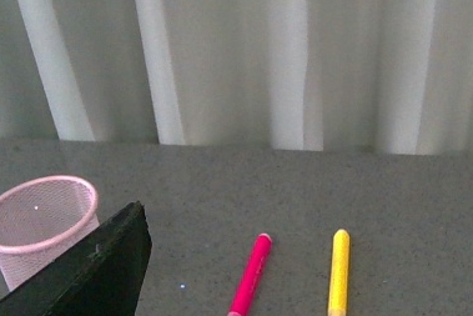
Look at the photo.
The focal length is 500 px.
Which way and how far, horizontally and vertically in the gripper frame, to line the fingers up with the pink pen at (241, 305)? The sideways and vertical offset from the gripper's axis to the pink pen at (241, 305) is 6.1 cm to the left and 28.6 cm down.
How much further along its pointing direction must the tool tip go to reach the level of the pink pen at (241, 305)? 20.5 cm or so.
